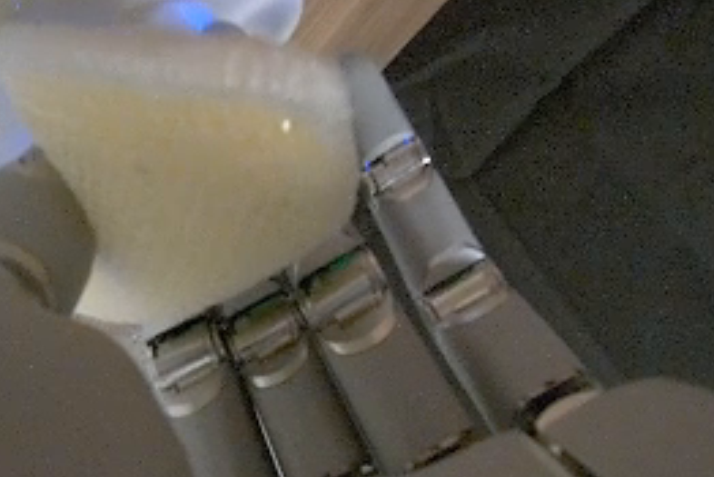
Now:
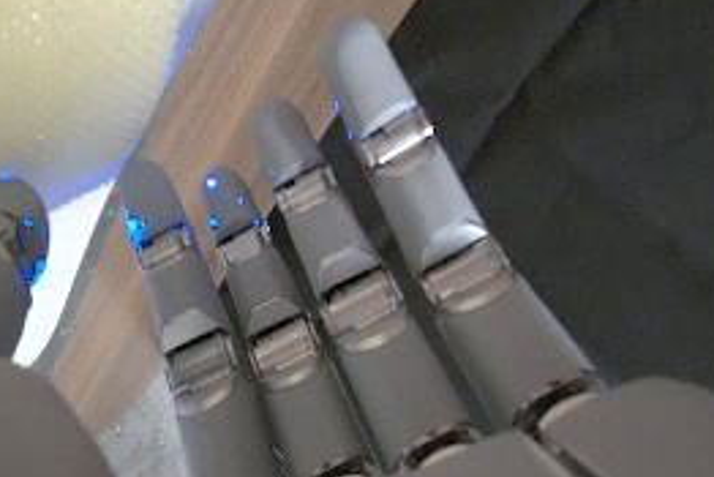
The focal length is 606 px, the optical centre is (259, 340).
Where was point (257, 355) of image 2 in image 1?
moved
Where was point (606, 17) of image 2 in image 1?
[665, 20]
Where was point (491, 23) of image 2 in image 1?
[549, 4]
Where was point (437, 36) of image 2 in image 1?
[491, 10]
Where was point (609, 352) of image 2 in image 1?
[610, 341]
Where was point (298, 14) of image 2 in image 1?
[354, 3]
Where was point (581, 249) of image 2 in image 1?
[601, 242]
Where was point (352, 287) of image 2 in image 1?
moved
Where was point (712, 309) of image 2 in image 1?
out of view
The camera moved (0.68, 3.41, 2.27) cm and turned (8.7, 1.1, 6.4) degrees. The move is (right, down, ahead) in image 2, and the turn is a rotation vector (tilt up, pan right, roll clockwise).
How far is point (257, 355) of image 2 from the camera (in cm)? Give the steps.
In image 1: it moved, so can't triangulate
Estimated depth ~ 12.4 cm
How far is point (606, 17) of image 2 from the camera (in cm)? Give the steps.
In image 1: (665, 20)
Lens distortion: small, but non-square pixels can throw off triangulation
Estimated depth ~ 35.1 cm
